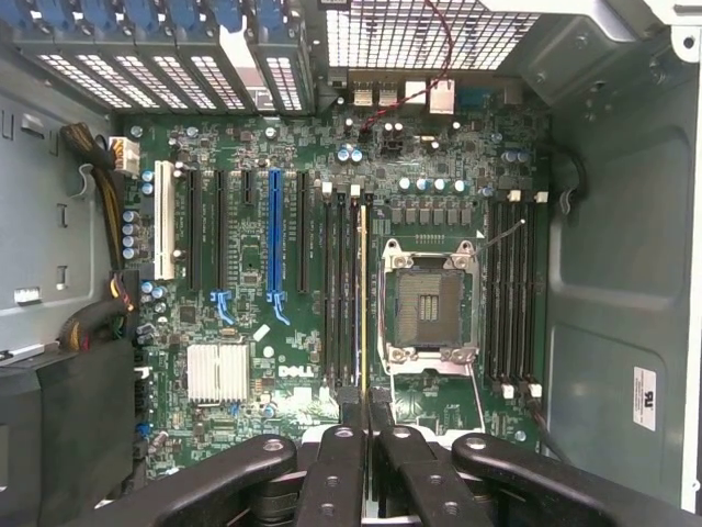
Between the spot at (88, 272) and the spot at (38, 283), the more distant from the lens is the spot at (88, 272).
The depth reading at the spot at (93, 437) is 257 mm.
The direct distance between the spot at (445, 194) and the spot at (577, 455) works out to 202 mm.
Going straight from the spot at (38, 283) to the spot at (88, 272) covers 48 mm.
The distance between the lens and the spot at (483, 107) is 325 mm.
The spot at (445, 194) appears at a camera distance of 326 mm.
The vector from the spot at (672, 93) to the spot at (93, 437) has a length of 365 mm.
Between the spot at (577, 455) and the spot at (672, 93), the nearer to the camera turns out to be the spot at (672, 93).
